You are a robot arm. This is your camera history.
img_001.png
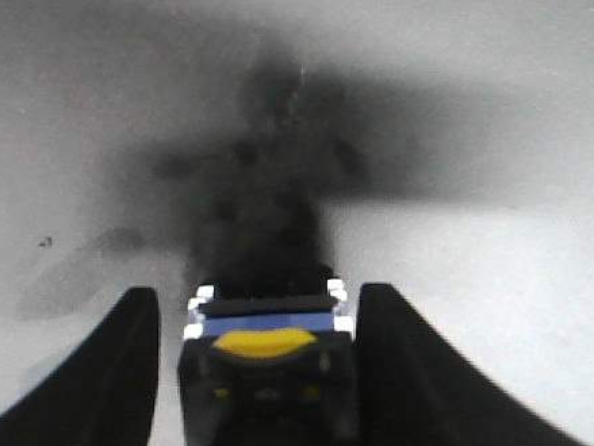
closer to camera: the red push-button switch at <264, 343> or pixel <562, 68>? red push-button switch at <264, 343>
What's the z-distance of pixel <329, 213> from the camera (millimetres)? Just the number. 144
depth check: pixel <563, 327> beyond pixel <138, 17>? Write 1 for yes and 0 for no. 1
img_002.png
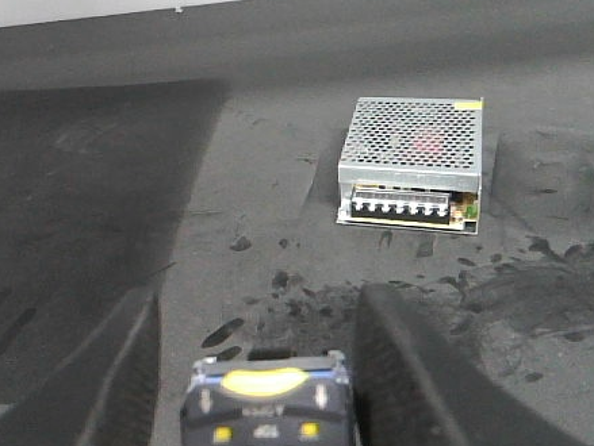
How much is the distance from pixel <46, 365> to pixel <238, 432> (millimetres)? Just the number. 365
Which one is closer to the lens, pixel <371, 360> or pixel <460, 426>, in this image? pixel <460, 426>
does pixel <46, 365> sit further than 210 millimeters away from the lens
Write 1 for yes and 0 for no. 1
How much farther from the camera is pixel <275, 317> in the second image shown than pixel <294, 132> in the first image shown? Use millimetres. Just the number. 282
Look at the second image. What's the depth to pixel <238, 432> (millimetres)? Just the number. 76
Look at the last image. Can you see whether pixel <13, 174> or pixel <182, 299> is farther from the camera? pixel <13, 174>
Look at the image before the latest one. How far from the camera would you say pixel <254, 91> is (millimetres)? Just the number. 135
